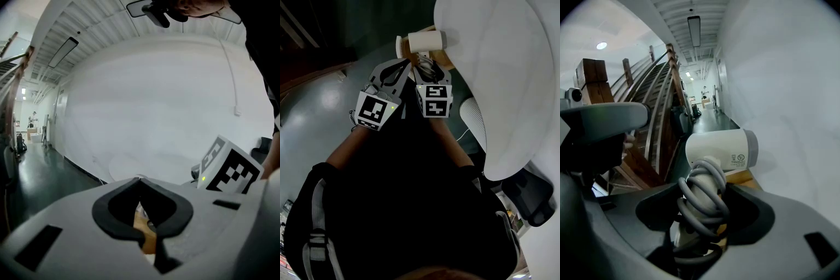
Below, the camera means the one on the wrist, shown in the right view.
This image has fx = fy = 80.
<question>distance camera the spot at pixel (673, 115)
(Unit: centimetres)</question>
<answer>around 170.4 cm</answer>
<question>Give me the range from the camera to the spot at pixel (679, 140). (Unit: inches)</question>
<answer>around 75.6 in</answer>
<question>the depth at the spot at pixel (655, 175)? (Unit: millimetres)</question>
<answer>around 655 mm</answer>
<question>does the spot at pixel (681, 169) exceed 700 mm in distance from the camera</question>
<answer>yes</answer>
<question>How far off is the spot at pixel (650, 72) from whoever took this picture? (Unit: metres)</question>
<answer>around 2.867 m</answer>
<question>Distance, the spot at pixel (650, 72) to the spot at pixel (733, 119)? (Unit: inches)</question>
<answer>around 163.4 in</answer>
